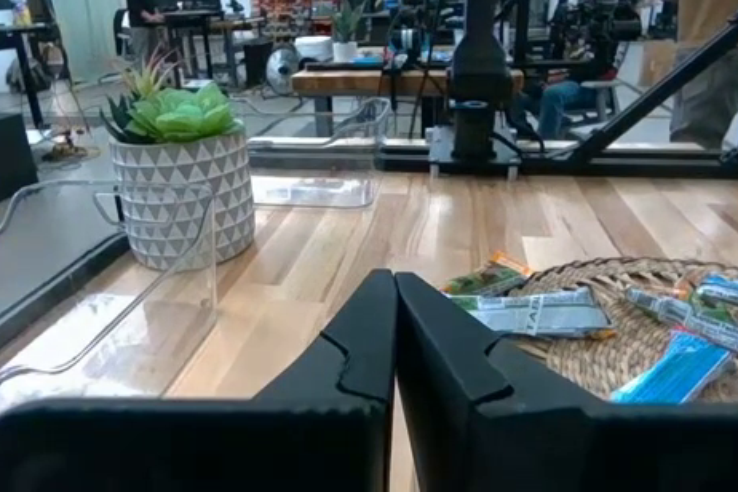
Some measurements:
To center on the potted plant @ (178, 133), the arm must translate left.
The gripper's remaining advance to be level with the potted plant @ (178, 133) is 36.4 cm.
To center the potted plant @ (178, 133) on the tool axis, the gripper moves 16.9 cm left and 3.9 cm down.
